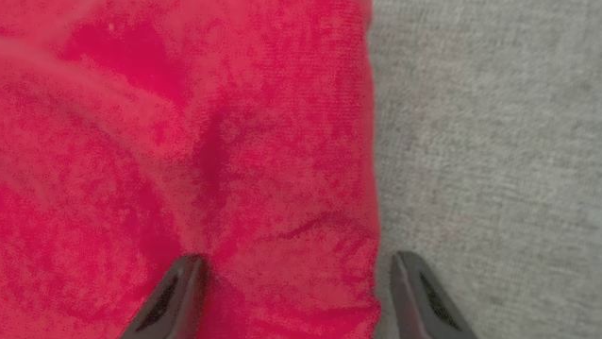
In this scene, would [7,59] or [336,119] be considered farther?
[7,59]

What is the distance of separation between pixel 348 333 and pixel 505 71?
6.4 centimetres

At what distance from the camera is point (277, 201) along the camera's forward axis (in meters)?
0.089

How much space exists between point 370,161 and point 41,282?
0.269 feet

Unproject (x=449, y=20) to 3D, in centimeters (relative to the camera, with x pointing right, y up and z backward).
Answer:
(3.4, 3.4, -11.0)

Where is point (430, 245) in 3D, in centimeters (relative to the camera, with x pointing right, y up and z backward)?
(2.7, -1.6, -9.7)

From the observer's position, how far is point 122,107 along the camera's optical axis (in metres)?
0.095

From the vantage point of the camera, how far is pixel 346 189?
0.283 feet

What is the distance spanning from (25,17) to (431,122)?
123mm

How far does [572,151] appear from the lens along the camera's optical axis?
93 mm

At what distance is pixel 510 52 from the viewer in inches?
4.05

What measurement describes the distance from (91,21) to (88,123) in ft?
0.074

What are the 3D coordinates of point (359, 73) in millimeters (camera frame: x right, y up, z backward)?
(10, 17, -83)

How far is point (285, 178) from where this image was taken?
8.7 centimetres

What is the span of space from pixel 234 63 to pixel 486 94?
0.055 metres

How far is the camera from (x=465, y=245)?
0.095 m

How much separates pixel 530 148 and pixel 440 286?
0.034 metres

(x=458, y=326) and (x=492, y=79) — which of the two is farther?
(x=492, y=79)

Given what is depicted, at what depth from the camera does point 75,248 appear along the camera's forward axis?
0.356 ft

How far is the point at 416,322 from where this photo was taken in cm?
8.0
